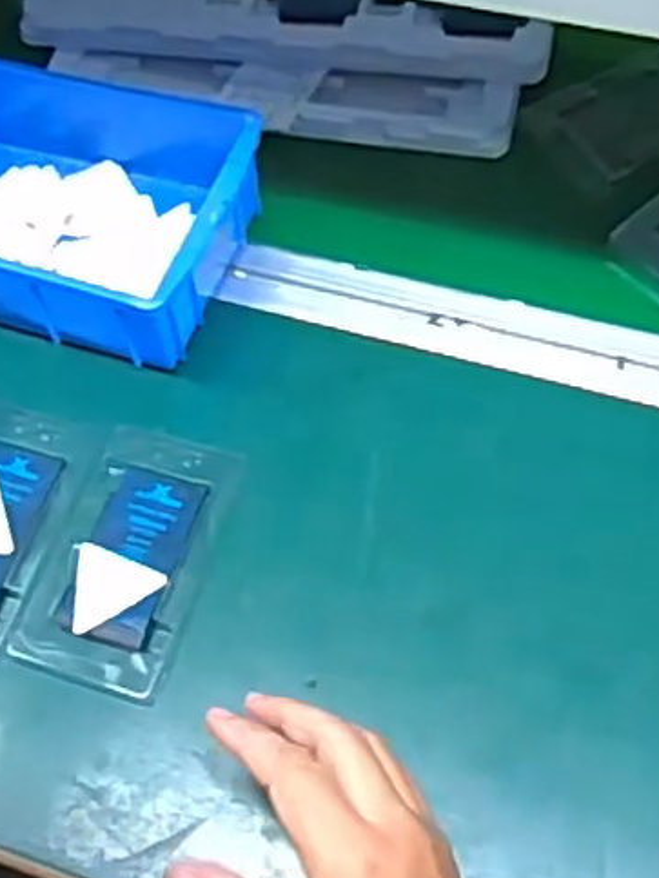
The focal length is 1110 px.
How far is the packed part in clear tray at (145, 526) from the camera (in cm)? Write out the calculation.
Edge pixels: (175, 438), (78, 683)
True span ≈ 12.5 cm
Span in pixels = √((175 − 78)² + (683 − 438)²) = 264 px
Distance = focal length × true span ÷ span in pixels = 1110 × 12.5 ÷ 264 = 52.6 cm
